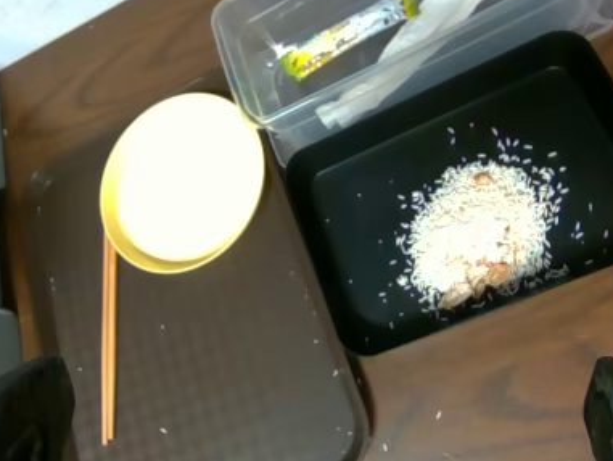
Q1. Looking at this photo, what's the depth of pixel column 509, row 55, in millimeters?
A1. 426 millimeters.

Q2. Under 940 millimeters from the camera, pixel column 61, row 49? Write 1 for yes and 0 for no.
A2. 1

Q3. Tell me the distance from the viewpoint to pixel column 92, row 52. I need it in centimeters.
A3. Pixel column 92, row 52 sits about 62.8 centimeters away.

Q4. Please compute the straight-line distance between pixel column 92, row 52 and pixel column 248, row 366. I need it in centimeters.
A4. Somewhere around 42.4 centimeters.

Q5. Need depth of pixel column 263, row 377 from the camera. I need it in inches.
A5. I'd say 18.3 inches.

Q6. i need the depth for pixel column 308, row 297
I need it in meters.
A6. It's about 0.466 meters away.

